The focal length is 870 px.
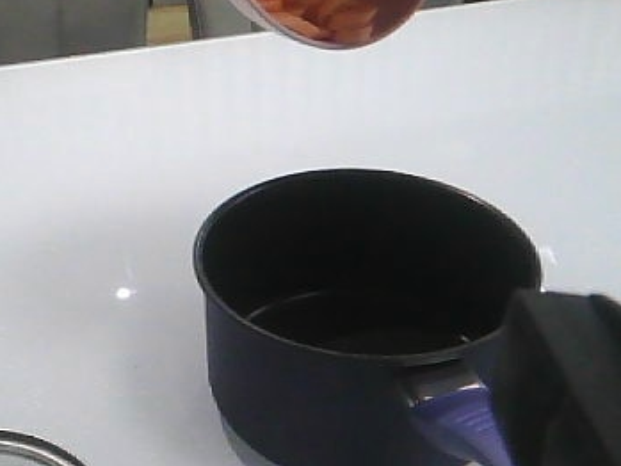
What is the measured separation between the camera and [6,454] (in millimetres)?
441

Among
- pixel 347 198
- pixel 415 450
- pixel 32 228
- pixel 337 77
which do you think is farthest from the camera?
pixel 337 77

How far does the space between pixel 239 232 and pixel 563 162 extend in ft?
1.109

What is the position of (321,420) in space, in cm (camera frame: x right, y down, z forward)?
(0.4, 8.3, 40.7)

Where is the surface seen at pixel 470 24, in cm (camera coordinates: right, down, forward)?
(18.4, -24.1, 101.4)

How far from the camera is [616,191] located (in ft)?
2.250

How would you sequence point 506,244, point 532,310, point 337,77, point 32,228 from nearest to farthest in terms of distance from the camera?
point 532,310
point 506,244
point 32,228
point 337,77

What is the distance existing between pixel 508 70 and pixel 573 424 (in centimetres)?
84.2

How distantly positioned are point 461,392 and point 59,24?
1.090 m

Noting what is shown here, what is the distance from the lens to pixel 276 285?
1.759 feet

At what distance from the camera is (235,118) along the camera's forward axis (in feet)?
2.585

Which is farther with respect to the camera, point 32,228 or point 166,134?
point 166,134

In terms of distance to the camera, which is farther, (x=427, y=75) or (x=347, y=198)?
(x=427, y=75)

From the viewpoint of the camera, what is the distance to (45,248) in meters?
0.599

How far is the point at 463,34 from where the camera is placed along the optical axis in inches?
38.57

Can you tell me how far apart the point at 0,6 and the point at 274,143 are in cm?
74.1

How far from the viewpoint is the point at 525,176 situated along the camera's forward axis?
70.4cm

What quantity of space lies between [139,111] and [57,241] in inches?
8.72

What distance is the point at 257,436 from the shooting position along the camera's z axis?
0.438m

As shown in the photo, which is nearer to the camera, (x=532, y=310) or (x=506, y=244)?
(x=532, y=310)

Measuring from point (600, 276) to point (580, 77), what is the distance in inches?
13.94

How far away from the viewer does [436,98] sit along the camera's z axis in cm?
83.4

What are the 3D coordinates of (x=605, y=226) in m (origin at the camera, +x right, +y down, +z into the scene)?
(0.203, -0.006, 0.638)
